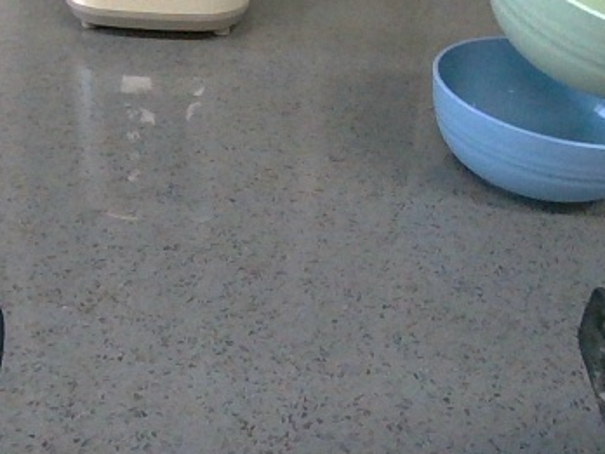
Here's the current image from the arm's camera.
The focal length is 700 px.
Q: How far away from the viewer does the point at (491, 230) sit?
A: Its depth is about 37.6 cm.
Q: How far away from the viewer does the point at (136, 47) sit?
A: Its depth is about 52.1 cm.
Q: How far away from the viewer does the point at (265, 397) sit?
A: Its depth is about 27.3 cm.
